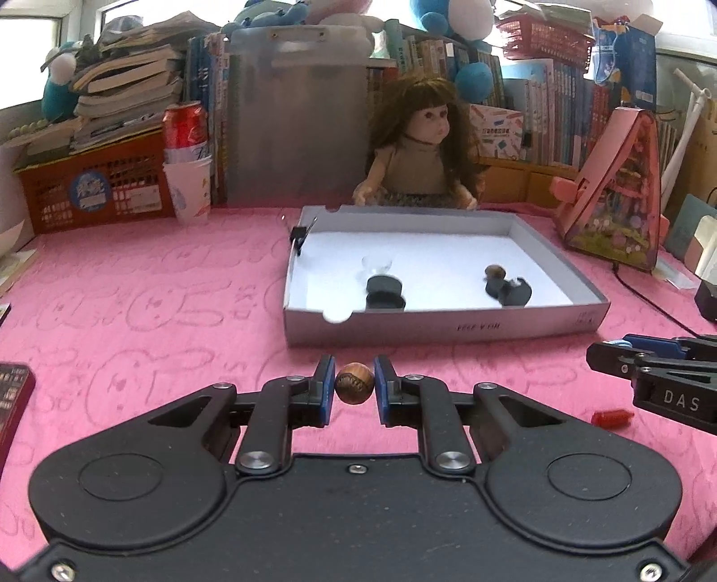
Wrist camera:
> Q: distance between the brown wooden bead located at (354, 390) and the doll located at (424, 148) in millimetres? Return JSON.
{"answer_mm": 414}
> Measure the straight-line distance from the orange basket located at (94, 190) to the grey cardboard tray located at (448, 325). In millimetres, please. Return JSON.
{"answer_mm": 611}
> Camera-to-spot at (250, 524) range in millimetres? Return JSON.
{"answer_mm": 42}
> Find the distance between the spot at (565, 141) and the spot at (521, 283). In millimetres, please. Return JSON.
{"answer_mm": 513}
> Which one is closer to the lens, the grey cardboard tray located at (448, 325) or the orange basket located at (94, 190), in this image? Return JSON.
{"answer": "grey cardboard tray"}
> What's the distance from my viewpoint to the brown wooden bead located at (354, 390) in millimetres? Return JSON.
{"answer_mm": 129}
